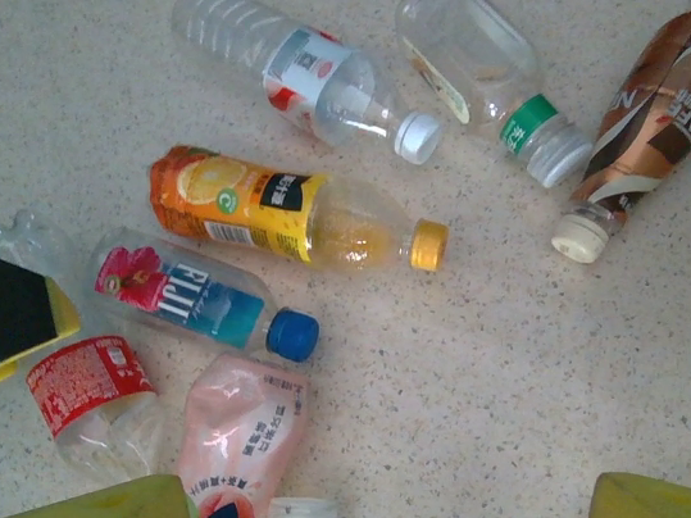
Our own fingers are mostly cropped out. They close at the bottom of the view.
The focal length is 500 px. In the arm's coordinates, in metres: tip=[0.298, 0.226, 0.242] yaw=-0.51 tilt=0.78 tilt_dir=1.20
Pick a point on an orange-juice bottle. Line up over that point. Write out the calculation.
Orange-juice bottle: at (333, 223)
Going straight down, the gripper lands at: (438, 483)
Gap right in the picture ≈ -0.056 m
Gap up in the picture ≈ 0.151 m
Picture right, in the arm's axes = (cos(yaw), sin(yaw)) = (cos(-0.51), sin(-0.51)) = (0.873, -0.488)
Picture up, in the arm's axes = (-sin(yaw), cos(yaw)) = (0.488, 0.873)
Move = gap right × picture right + gap up × picture up = -0.056 × (0.873, -0.488) + 0.151 × (0.488, 0.873) = (0.025, 0.159) m
Goal = tip + move = (0.298, 0.226) + (0.025, 0.159) = (0.323, 0.385) m
Distance to move = √(0.025² + 0.159²) = 0.161 m
Lined up before moving (within 0.02 m)? 0.161 ≥ 0.02, so no
